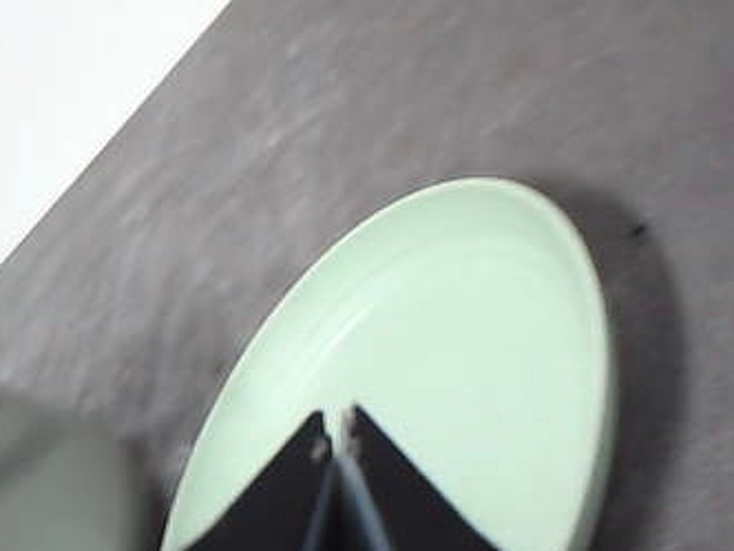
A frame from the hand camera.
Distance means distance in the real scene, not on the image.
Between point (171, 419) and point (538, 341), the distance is 250 mm.
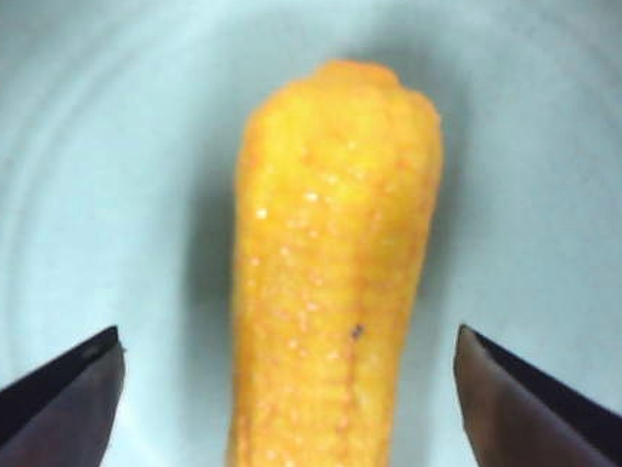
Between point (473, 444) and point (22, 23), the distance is 126 mm.
